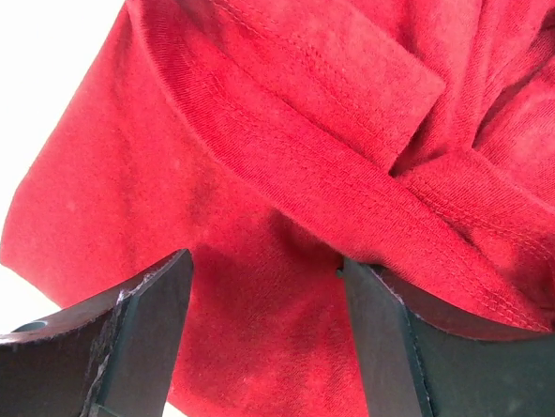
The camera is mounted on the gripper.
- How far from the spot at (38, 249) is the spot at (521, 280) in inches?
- about 7.8 inches
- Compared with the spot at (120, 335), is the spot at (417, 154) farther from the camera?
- yes
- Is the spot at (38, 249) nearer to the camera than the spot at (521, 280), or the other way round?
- the spot at (521, 280)
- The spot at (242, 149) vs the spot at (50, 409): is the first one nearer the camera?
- no
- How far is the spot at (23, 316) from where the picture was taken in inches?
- about 7.7 inches
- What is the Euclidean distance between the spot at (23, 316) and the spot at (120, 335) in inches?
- about 6.0 inches
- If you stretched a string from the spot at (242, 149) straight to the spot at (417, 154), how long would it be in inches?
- about 2.5 inches
